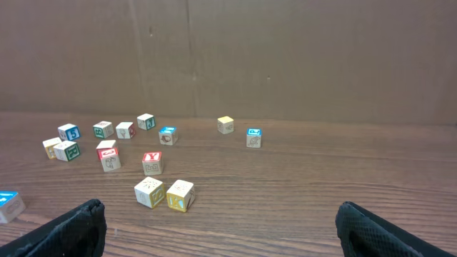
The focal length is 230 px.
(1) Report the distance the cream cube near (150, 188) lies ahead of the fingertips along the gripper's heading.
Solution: around 19.6 centimeters
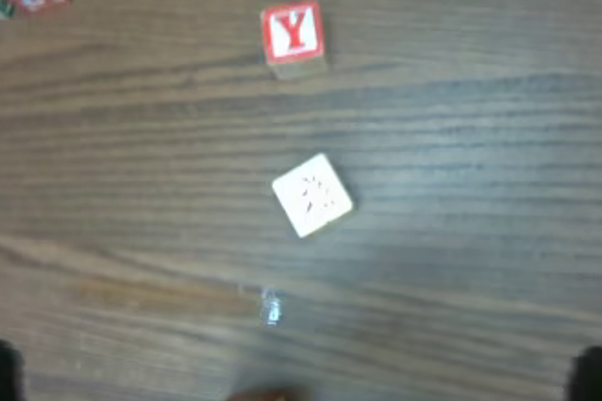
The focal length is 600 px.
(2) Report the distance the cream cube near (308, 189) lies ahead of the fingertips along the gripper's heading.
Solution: around 18.6 centimeters
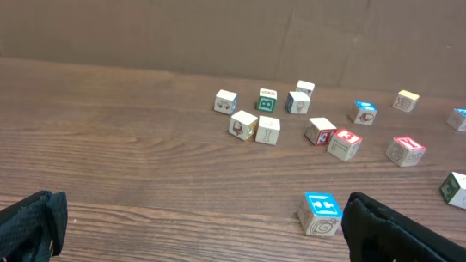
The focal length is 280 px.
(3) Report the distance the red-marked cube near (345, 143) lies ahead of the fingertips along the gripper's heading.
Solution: around 25.9 centimeters
